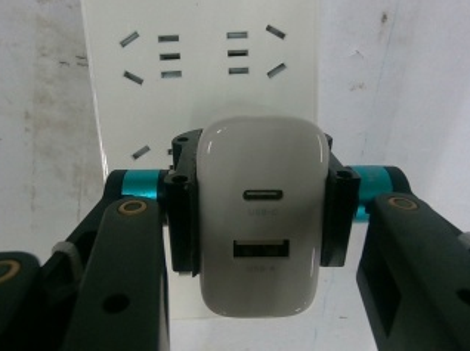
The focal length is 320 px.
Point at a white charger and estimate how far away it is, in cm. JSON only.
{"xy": [263, 155], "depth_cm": 8.6}
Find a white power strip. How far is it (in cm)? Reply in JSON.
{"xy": [195, 56], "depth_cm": 11.9}
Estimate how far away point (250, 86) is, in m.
0.122
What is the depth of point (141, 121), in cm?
12.4
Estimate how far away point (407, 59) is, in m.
0.149
